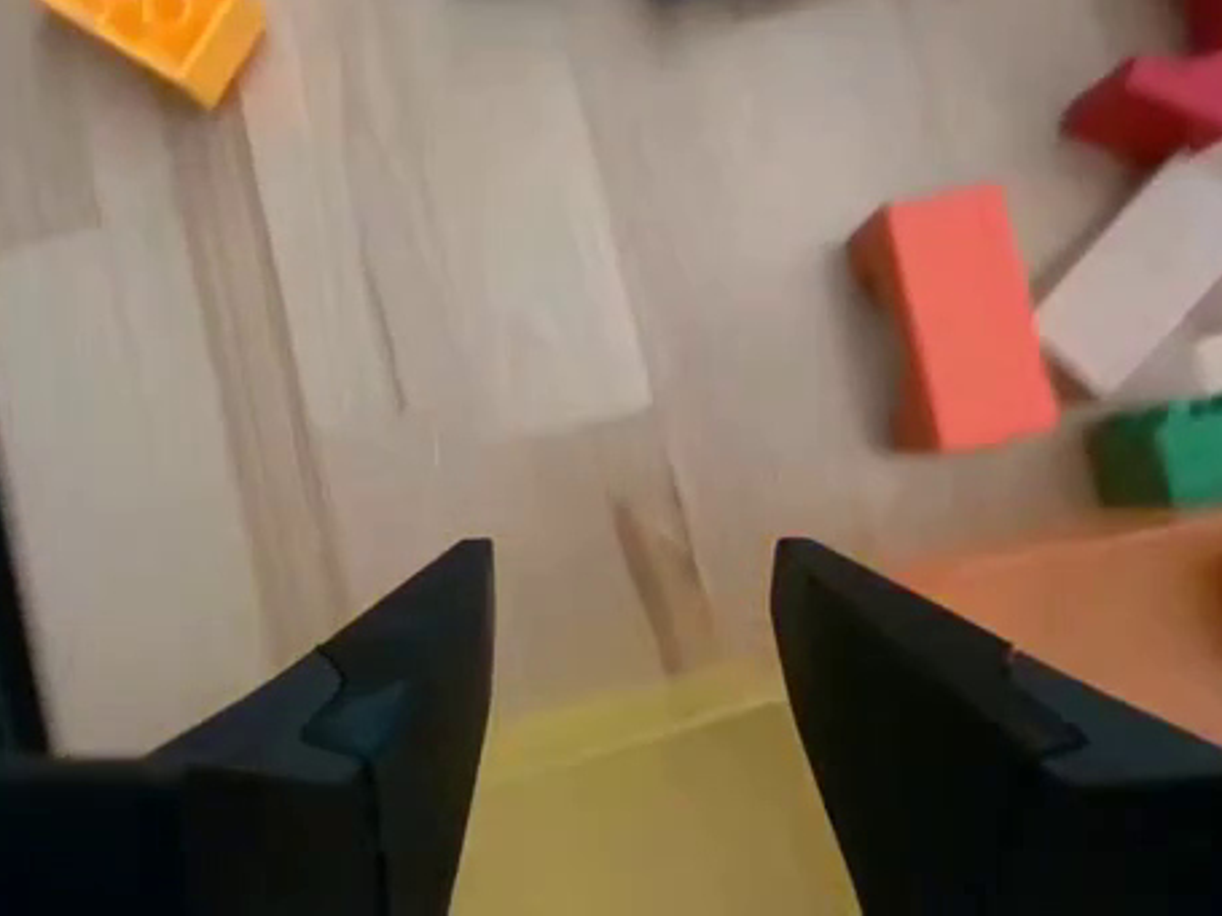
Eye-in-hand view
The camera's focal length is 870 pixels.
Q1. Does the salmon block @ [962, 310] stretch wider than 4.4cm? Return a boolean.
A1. False

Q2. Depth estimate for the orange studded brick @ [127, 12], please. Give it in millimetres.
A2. About 230mm.

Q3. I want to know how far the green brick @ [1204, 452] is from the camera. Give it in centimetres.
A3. About 19.9cm.

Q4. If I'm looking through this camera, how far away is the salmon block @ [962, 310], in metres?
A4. About 0.206m.

